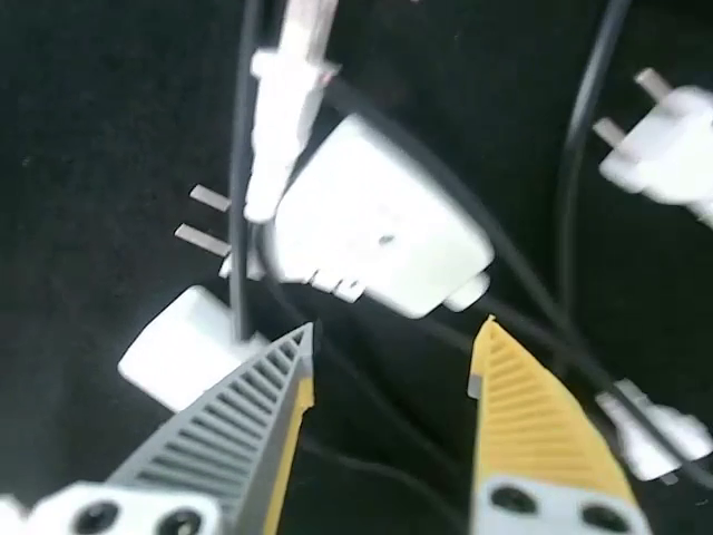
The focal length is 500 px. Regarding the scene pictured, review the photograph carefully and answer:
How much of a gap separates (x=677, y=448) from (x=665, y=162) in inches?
3.80

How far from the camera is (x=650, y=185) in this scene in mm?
128

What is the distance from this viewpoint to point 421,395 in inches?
6.72

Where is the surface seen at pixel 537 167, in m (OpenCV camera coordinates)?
(0.046, -0.026, 0.129)

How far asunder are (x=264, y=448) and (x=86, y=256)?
10.0 cm

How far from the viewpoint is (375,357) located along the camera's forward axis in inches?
6.48

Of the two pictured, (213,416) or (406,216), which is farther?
(406,216)

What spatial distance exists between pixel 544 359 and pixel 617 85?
0.082 m

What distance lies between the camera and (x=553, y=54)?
0.116 m

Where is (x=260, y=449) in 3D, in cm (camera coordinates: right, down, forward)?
(-1.7, 3.2, 8.8)

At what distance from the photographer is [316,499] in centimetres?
20.3

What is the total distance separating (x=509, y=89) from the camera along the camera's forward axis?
0.121m

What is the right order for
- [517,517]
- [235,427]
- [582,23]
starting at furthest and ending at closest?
[582,23]
[235,427]
[517,517]

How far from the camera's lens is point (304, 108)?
11.3 cm

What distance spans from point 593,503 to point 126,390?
0.522 ft

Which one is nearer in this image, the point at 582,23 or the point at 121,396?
the point at 582,23

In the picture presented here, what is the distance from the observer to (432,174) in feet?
0.405
